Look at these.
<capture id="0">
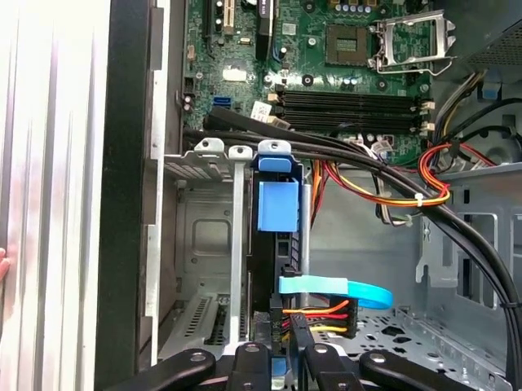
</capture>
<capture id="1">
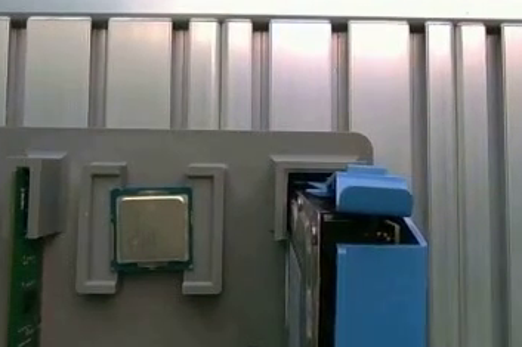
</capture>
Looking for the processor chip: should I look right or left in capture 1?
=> left
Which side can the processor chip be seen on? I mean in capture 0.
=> right
